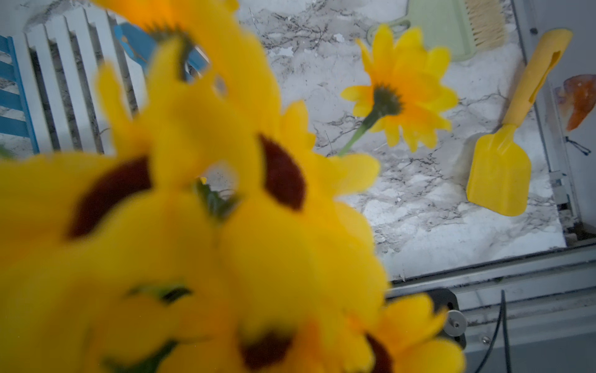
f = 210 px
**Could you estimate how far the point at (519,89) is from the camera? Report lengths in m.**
0.246 metres

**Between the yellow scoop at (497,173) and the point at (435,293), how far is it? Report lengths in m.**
0.154 metres

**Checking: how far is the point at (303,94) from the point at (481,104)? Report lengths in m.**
0.225 metres

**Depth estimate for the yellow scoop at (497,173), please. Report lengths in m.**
0.246 metres

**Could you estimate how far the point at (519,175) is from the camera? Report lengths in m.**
0.244 metres

